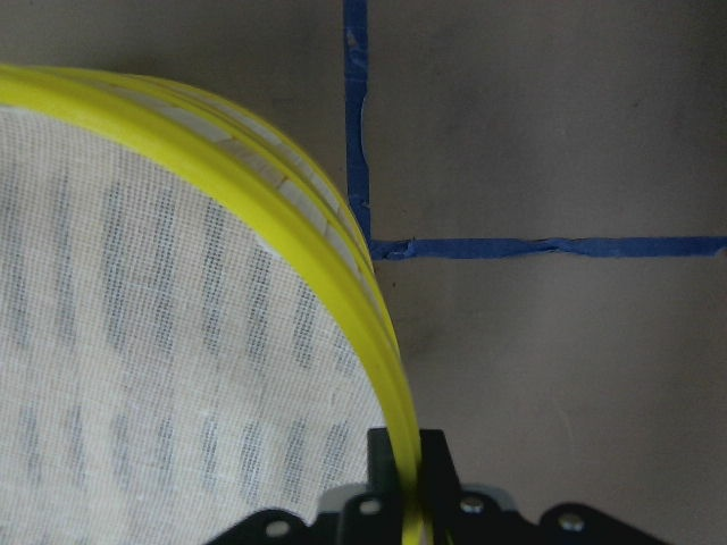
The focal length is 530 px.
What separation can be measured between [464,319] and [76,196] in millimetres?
181

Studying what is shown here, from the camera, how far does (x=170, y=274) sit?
0.153m

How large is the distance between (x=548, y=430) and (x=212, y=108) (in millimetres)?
236

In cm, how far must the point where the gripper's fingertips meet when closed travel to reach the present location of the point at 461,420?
13.0

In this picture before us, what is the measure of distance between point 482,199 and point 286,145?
0.307 feet

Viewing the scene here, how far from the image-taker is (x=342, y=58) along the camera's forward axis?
0.226 metres

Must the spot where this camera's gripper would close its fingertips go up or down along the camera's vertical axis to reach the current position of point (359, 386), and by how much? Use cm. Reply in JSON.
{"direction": "up", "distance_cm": 2.4}

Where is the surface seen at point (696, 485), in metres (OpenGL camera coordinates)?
(0.186, -0.123, -0.297)

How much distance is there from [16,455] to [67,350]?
45 millimetres

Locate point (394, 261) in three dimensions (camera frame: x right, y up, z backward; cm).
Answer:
(1.2, 0.3, -25.4)

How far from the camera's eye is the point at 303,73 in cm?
22.8

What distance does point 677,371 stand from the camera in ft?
0.901

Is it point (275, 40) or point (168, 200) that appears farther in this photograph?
point (275, 40)

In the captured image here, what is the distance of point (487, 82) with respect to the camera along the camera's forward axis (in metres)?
0.230

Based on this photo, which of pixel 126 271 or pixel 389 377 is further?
pixel 126 271

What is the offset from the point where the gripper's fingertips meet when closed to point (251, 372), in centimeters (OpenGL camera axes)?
(-4.8, 2.8, -0.4)

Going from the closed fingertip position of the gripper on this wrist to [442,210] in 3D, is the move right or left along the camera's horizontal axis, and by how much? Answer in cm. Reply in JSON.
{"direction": "right", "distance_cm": 2.3}

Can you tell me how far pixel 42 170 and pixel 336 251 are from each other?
0.085m

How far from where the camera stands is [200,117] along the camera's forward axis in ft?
0.430

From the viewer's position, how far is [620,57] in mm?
228

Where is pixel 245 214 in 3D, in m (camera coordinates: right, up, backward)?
(-0.027, 0.012, -0.113)

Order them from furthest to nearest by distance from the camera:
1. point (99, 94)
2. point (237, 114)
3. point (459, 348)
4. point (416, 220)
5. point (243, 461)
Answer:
1. point (459, 348)
2. point (416, 220)
3. point (237, 114)
4. point (243, 461)
5. point (99, 94)

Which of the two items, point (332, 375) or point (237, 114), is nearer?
point (332, 375)

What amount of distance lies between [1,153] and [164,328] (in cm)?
6.4

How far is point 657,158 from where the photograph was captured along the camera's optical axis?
0.791ft

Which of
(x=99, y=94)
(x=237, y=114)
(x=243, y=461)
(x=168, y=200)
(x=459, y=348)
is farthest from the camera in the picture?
(x=459, y=348)

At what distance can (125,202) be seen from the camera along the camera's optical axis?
14.5cm
